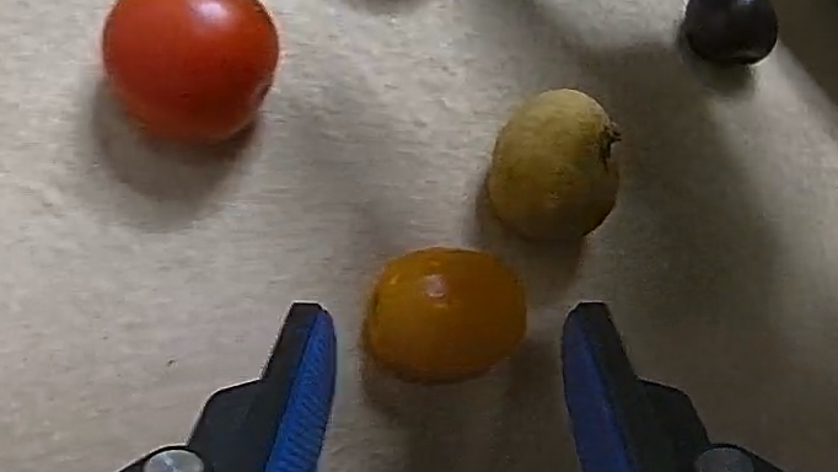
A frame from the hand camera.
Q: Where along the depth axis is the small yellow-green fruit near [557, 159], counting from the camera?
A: 138 millimeters or so.
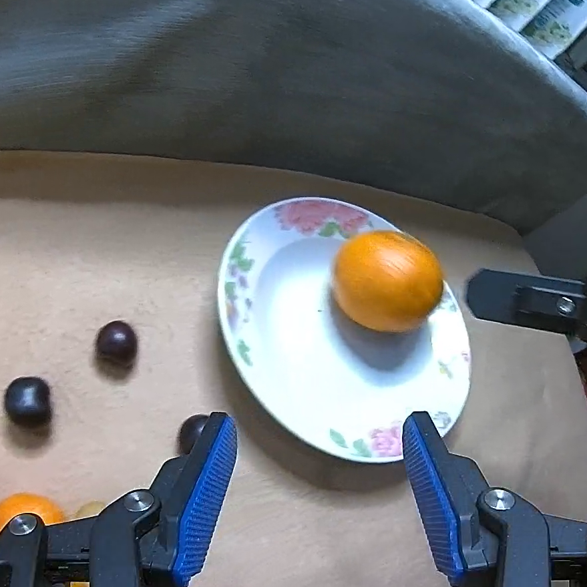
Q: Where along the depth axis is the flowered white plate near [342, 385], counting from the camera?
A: 248 millimeters or so.
